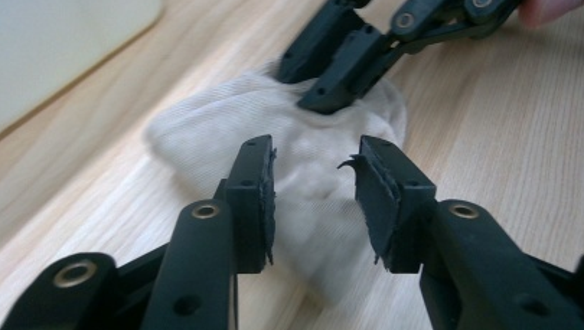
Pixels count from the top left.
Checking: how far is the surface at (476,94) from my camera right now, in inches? 6.7 inches
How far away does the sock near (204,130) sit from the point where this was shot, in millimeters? 101 millimeters
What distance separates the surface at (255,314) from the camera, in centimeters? 11.0 centimeters
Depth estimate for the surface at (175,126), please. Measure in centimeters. 9.9 centimeters
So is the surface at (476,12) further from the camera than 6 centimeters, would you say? yep
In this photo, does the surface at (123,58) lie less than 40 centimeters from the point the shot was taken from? yep
